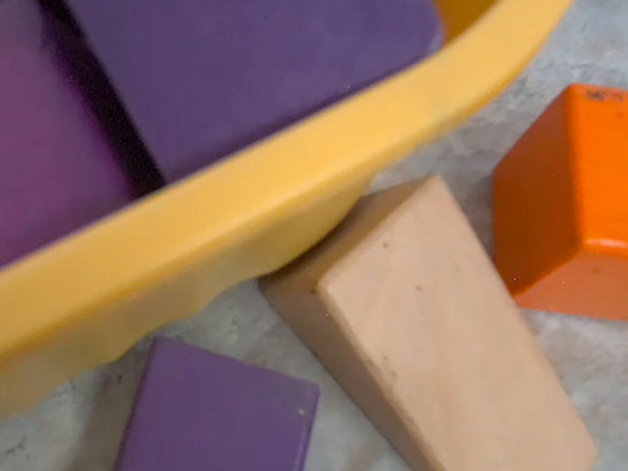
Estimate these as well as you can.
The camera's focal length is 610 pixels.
If I drew a straight line from the tan bar at column 429, row 366 to the surface at column 504, row 180, how long would it be? Roughly is fine. Answer in a sentence.
The Euclidean distance from the tan bar at column 429, row 366 to the surface at column 504, row 180 measures 5 centimeters.
Compared with the surface at column 492, row 172, is the tan bar at column 429, row 366 closer to the camera? Answer yes or no.
Yes.
camera to the surface at column 321, row 294 distance pls
Roughly is fine. Answer in a sentence.
The surface at column 321, row 294 sits 10 centimeters from the camera.
Which sits in front relative to the camera, the surface at column 399, row 308 or the surface at column 504, row 180? Answer in a sentence.
Out of the surface at column 399, row 308 and the surface at column 504, row 180, closest to the camera is the surface at column 399, row 308.
How far is the surface at column 484, row 396 from where the picture was taken? Roughly is fine. Answer in a sentence.
The range from the camera to the surface at column 484, row 396 is 10 centimeters.
Please give distance of the surface at column 484, row 396 from the surface at column 399, row 308. Roughly is fine. Answer in a sentence.
The surface at column 399, row 308 lies at a distance from the surface at column 484, row 396 of about 2 centimeters.
